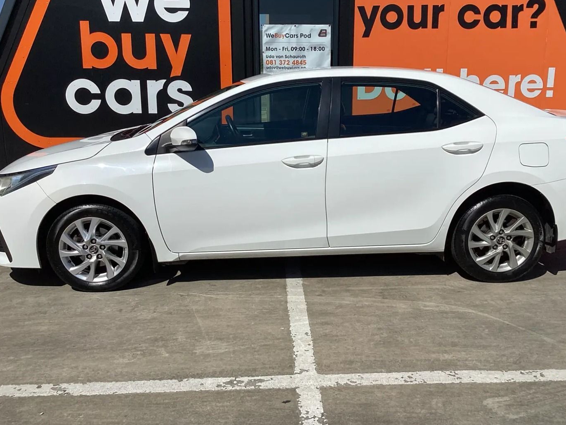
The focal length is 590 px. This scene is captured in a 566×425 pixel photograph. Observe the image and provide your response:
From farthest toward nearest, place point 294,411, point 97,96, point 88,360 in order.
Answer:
point 97,96 → point 88,360 → point 294,411

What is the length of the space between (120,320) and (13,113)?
12.5 ft

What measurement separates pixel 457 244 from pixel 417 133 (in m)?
0.94

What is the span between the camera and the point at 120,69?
6810 mm

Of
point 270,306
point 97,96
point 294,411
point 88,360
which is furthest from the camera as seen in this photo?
point 97,96

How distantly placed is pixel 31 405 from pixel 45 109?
455 centimetres

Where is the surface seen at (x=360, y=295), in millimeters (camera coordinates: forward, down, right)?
(4543, 639, 600)

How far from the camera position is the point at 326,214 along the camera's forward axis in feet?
14.8

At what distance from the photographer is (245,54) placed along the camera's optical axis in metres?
6.89

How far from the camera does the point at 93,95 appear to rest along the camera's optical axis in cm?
687

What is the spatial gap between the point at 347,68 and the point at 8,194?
2802 millimetres

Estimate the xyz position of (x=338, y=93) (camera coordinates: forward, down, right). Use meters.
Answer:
(4.59, -0.93, 0.44)

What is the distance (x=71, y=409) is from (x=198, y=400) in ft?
2.15

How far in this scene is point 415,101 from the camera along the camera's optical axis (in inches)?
181

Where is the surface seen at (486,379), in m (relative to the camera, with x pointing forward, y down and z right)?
(3.30, 0.94, 1.14)

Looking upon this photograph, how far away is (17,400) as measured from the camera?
319cm

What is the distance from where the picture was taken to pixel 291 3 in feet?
22.5

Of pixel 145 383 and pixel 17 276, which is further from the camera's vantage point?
pixel 17 276

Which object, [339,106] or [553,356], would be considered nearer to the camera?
[553,356]

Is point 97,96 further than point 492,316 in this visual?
Yes

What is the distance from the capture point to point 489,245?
15.2ft

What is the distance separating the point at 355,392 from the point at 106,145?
2682 mm

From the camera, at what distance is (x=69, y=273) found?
4.58 m
